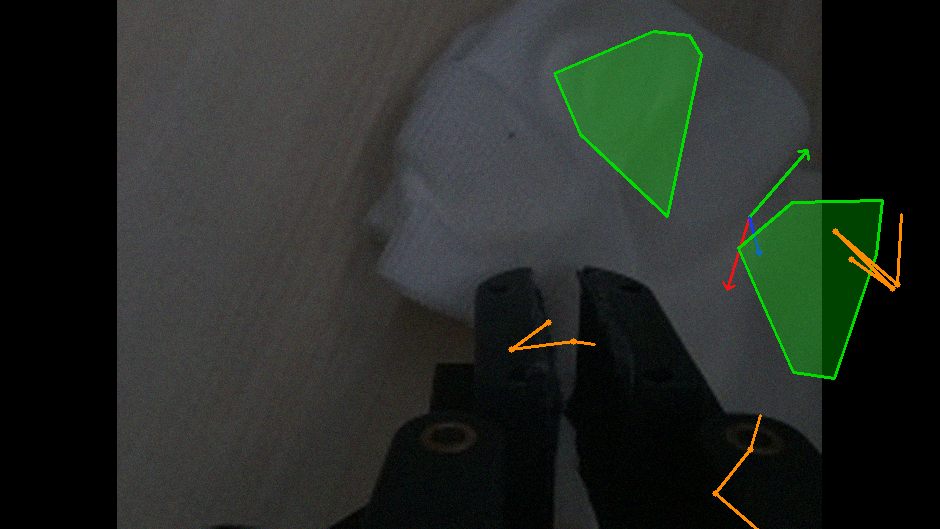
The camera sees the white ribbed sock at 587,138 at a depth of 11.1 cm.
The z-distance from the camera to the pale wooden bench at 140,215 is 11.7 cm.
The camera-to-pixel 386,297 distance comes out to 12.1 cm.
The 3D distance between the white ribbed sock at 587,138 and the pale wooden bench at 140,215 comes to 7.4 cm.
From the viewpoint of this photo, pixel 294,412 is 11.2 cm away.
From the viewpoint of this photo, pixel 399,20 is 13.7 cm away.
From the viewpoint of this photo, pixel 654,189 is 11.3 cm away.
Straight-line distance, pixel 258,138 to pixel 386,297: 3.6 cm.
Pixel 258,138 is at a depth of 12.4 cm.
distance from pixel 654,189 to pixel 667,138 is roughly 1.2 cm
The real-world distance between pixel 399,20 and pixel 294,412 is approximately 7.7 cm.
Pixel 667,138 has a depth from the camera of 11.9 cm.
